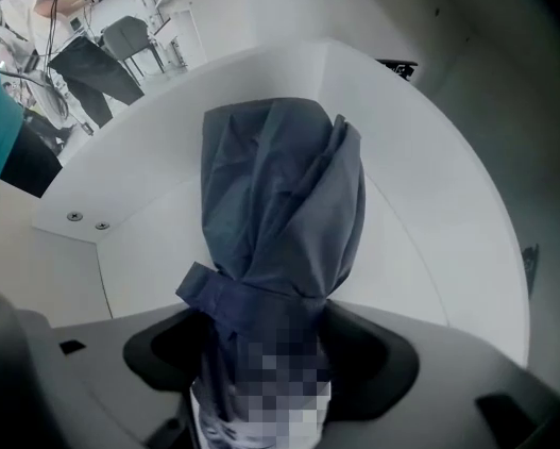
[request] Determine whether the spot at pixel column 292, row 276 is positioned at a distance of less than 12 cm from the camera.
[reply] yes
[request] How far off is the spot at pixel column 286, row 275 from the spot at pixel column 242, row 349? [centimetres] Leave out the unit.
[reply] 4.8
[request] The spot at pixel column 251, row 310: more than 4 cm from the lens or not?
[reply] yes
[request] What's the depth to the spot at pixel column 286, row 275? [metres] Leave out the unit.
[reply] 0.083
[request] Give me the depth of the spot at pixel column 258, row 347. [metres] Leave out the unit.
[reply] 0.074
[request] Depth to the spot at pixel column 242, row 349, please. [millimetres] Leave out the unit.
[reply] 73
